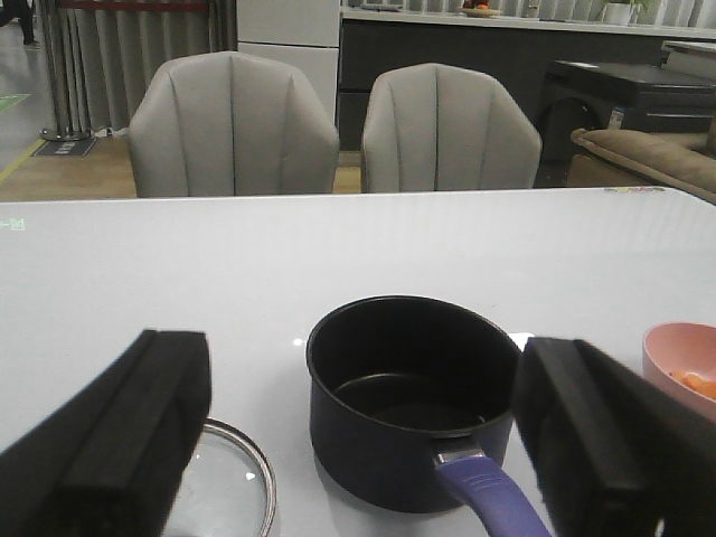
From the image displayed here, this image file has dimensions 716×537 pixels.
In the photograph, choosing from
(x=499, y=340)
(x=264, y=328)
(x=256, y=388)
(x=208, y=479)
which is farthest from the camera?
(x=264, y=328)

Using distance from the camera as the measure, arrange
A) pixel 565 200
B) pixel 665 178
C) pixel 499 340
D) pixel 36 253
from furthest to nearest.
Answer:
pixel 665 178 > pixel 565 200 > pixel 36 253 > pixel 499 340

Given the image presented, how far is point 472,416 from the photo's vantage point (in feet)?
1.591

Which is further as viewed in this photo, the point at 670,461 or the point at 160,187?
the point at 160,187

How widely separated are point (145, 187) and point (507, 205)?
807 millimetres

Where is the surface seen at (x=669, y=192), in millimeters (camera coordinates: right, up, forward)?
(625, 102, 1113)

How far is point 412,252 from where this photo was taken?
2.603 feet

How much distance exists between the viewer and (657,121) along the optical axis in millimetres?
1979

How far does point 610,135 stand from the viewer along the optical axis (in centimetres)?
182.8

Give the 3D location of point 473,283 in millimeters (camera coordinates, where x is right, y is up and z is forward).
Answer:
(150, -53, 719)

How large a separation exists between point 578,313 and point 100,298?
22.17 inches

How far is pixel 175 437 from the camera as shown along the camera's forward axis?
8.7 cm

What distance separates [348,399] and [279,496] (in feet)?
0.362

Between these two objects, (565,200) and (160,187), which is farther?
(160,187)

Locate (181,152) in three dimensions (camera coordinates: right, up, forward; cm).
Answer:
(-42.5, 21.8, 132.0)

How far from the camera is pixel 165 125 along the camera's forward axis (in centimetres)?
127.0

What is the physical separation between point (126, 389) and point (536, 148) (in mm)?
1423

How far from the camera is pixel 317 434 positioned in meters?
0.419

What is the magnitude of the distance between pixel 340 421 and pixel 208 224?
52.8 cm

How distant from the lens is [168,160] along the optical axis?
1.287 metres

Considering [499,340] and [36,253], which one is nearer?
[499,340]

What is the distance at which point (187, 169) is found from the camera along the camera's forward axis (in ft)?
4.412
